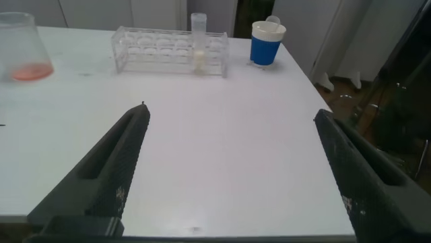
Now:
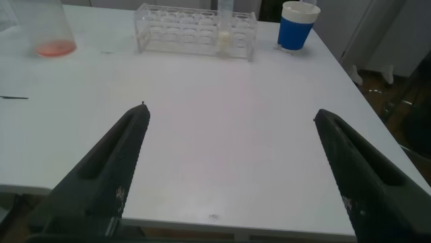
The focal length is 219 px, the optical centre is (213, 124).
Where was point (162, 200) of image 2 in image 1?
[146, 217]
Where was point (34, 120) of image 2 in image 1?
[13, 147]
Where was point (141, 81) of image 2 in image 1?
[120, 101]
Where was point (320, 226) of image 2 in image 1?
[292, 229]
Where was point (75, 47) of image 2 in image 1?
[52, 70]
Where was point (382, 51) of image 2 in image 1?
[349, 59]
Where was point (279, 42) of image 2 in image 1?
[251, 58]
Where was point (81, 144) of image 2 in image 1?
[63, 167]
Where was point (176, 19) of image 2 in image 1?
[153, 42]
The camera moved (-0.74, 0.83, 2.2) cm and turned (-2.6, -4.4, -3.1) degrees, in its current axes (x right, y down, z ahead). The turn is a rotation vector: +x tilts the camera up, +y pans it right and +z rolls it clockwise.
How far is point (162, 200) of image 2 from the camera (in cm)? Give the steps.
Match in image 1: (146, 217)
Lens distortion: small
Corrected for the turn = (146, 217) rotated by (2.6, 4.4, 3.1) degrees = (161, 201)
Parallax in x = 161 - 162 = -1 px, too small to triangulate
Depth ≈ 23.0 cm
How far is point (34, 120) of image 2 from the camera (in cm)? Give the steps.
Match in image 1: (13, 147)
Lens distortion: small
Corrected for the turn = (13, 147) rotated by (2.6, 4.4, 3.1) degrees = (42, 126)
Parallax in x = 42 - 34 = 8 px, too small to triangulate
Depth ≈ 30.0 cm
